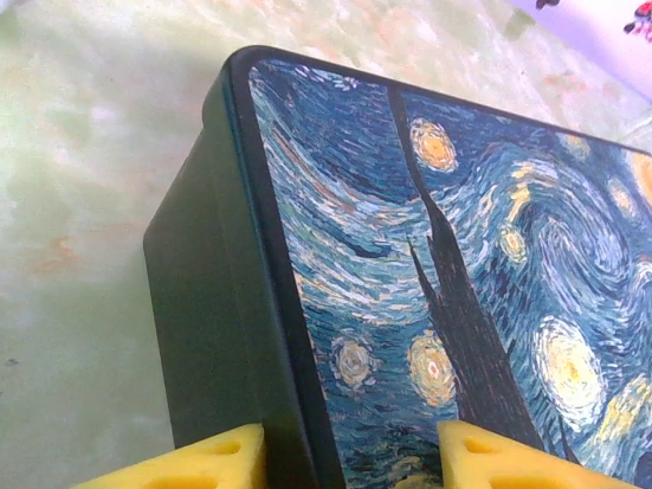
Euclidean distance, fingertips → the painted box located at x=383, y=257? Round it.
around 0.04 meters
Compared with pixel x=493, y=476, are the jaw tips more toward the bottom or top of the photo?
top
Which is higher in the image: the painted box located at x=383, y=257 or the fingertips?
the painted box located at x=383, y=257
